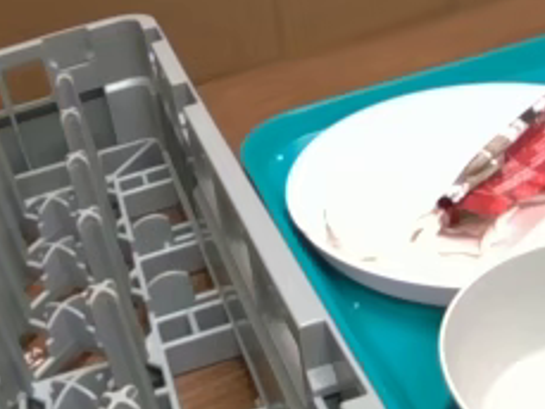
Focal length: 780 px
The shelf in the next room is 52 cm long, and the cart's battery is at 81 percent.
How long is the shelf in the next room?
52 cm
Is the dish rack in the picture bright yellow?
No, it is grey.
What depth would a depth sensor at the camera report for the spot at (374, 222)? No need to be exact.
Around 42 centimeters.
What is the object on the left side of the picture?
It is a grey plastic dish rack with rows of pegs.
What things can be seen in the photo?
A grey dish rack, a teal tray, a white plate, part of a white bowl, and a red and silver crumpled item that looks like a wrapper are on a brown surface.
